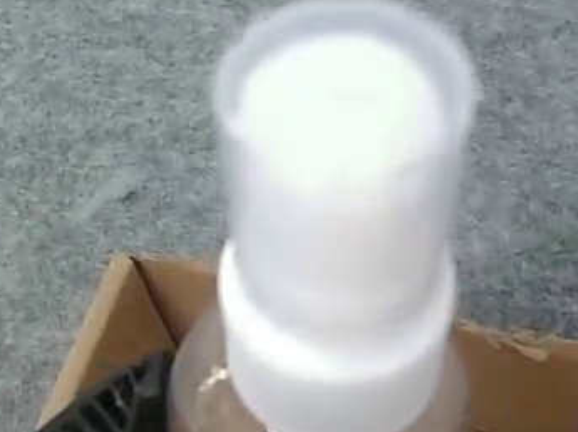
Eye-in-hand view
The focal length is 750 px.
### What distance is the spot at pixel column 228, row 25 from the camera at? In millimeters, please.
283

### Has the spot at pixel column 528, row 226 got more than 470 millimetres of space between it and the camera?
no

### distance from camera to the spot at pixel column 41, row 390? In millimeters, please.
202

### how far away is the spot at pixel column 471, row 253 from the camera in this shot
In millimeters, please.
225

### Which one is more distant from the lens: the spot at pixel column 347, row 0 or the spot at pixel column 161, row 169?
spot at pixel column 347, row 0

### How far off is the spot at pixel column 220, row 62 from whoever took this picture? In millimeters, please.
272

